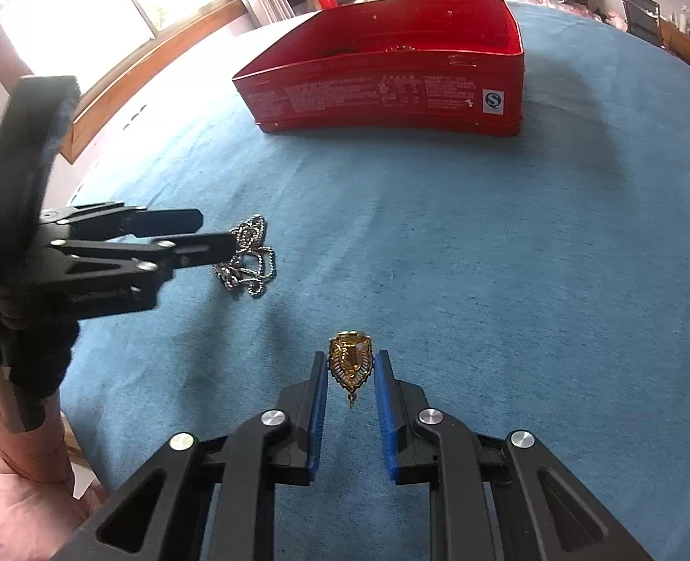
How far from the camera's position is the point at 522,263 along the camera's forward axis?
14.3 centimetres

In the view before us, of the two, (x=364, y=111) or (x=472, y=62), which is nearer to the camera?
(x=472, y=62)

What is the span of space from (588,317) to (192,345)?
23.9cm

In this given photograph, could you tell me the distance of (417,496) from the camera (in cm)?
11.0

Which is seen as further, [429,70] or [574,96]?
[574,96]

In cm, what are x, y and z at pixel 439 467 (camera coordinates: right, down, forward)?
(2.2, 4.4, 5.9)

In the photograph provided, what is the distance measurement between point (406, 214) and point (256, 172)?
142 millimetres

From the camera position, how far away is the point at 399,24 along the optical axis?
0.290 m

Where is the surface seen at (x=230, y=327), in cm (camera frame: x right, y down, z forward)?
(-7.3, 2.9, 18.1)

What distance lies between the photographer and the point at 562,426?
0.335ft

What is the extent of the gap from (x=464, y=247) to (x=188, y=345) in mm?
186

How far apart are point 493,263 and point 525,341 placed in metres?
0.045

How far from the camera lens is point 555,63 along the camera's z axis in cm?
21.6

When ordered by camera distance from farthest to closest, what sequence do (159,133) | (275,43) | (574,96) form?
(159,133)
(275,43)
(574,96)

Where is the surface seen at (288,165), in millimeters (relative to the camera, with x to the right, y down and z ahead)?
(-47, -95, 234)

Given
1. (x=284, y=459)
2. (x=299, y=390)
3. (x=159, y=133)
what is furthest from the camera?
(x=159, y=133)

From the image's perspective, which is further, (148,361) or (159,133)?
(159,133)

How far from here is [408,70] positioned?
0.551ft

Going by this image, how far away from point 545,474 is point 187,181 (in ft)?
1.147

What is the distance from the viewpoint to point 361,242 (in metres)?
0.179

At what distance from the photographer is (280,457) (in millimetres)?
67

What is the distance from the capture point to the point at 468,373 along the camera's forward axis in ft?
0.425

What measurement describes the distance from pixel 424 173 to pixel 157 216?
18.5cm
